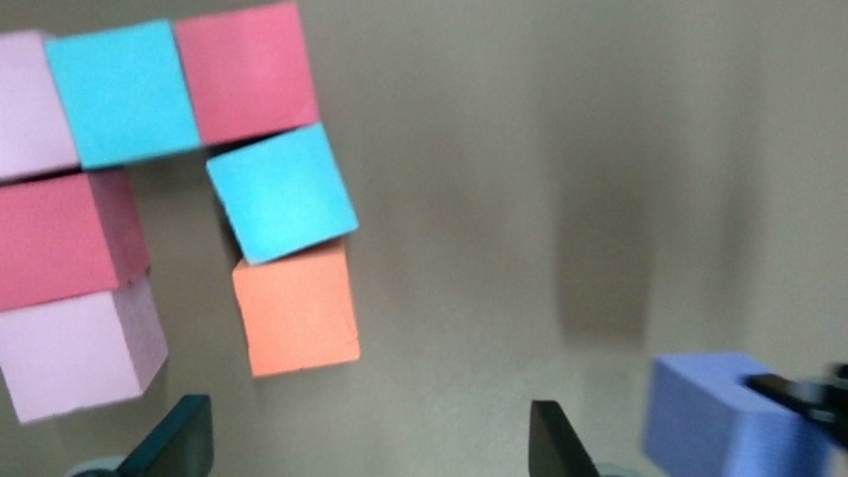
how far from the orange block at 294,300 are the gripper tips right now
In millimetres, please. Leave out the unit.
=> 129
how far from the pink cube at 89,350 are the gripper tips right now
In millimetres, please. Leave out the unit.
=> 187
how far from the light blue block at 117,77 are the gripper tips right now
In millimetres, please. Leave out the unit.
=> 204
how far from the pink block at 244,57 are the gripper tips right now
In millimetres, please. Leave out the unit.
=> 185
